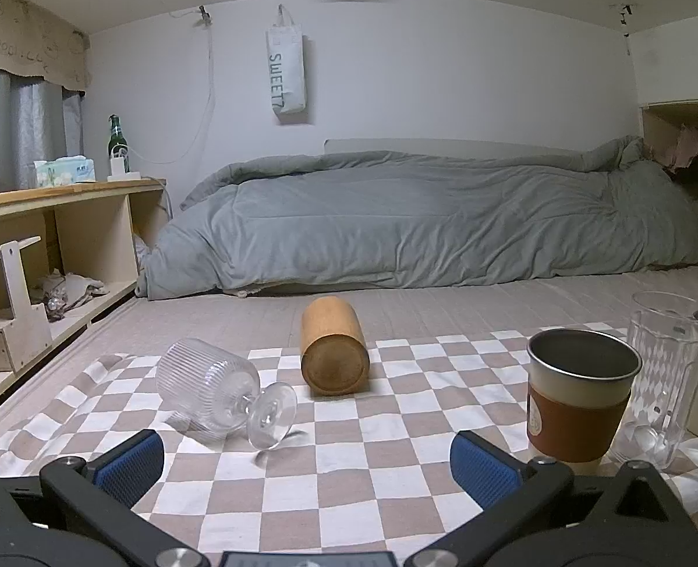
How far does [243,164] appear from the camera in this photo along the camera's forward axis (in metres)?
1.31

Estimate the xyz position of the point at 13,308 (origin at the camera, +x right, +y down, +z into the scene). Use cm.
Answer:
(-53.1, 2.5, 54.0)

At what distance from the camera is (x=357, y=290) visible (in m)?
1.11

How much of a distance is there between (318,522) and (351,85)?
142.3cm

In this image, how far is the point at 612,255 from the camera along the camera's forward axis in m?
1.16

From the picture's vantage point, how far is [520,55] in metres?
1.41

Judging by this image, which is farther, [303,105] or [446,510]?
[303,105]

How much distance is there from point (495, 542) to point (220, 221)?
3.641 feet

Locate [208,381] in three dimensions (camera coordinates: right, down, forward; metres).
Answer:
(-0.119, 0.081, 0.347)

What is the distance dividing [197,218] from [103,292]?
1.034 ft

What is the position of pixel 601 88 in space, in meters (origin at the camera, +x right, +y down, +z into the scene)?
(1.066, -0.836, 1.462)

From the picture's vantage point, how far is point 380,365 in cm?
48.9

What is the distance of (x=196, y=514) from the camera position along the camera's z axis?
257mm

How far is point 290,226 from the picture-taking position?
1101 millimetres

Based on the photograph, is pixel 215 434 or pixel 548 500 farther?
pixel 215 434

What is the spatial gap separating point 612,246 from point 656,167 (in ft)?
1.94

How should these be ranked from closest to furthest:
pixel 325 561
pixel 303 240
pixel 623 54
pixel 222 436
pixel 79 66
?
pixel 325 561, pixel 222 436, pixel 303 240, pixel 79 66, pixel 623 54

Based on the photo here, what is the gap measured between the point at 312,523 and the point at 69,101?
158.9 centimetres

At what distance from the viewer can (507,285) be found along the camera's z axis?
3.621ft

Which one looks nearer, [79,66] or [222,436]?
[222,436]

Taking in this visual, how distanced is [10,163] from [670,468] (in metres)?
1.48

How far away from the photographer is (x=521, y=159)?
4.639 feet

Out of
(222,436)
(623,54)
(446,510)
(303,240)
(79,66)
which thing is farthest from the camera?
(623,54)
